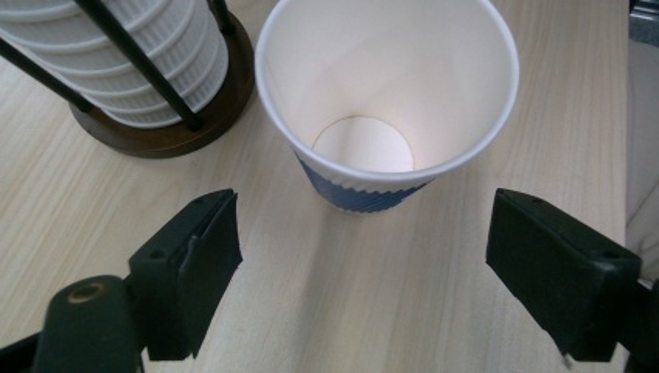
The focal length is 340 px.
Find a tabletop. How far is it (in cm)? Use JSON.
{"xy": [94, 216], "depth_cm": 17.9}
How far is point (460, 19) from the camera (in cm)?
11.6
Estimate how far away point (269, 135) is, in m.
0.194
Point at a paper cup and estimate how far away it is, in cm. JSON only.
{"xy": [386, 100], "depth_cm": 17.3}
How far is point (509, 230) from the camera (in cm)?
7.7
